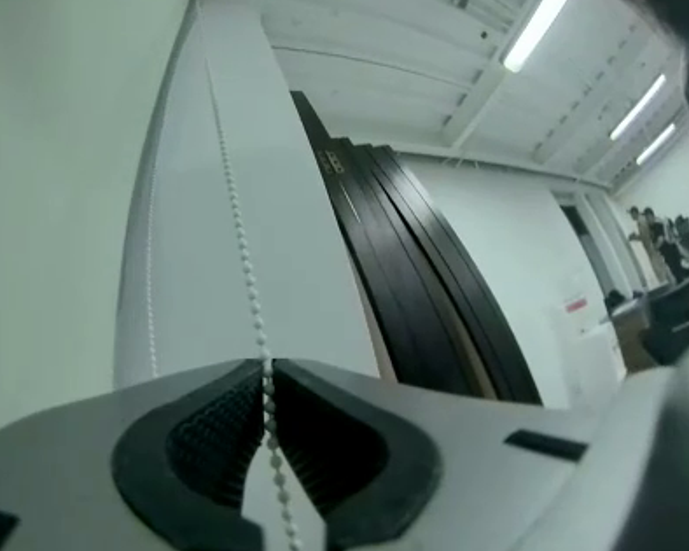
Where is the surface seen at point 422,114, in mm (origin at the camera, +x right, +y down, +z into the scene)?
(787, -1420, 2196)

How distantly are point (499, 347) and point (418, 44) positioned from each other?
1994 mm

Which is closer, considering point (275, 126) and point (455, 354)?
point (275, 126)

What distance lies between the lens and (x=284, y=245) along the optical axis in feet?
0.943

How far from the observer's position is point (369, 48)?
1.433 m

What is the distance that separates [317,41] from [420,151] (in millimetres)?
1464

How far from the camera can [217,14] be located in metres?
0.498

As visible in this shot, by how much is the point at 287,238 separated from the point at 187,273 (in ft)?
0.385

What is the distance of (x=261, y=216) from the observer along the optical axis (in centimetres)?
29.0

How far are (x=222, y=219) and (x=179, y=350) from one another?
14.9cm

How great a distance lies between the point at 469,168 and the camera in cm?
287.9

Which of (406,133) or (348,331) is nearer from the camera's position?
(348,331)

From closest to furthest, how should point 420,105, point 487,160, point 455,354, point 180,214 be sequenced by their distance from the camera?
point 180,214 < point 455,354 < point 420,105 < point 487,160

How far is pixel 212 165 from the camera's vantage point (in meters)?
0.288

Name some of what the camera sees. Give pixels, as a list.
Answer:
- bead chain (236, 210)

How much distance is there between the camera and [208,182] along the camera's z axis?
0.277 metres

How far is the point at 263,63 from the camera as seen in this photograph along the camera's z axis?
43.6 cm

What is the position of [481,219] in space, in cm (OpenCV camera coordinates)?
(134.5, -49.4, 252.8)
